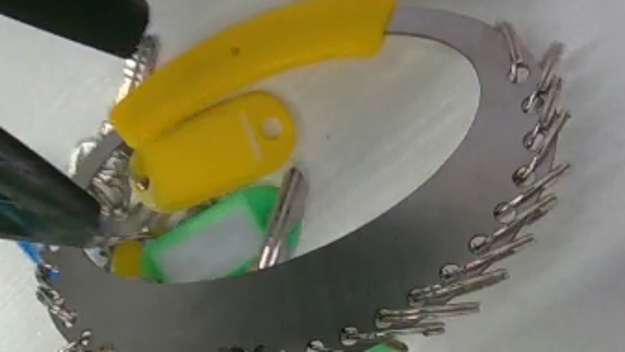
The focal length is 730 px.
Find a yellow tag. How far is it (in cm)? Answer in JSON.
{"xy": [236, 141], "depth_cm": 18.8}
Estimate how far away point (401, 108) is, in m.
0.181
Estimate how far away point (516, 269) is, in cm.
18.3
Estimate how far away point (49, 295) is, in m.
0.187
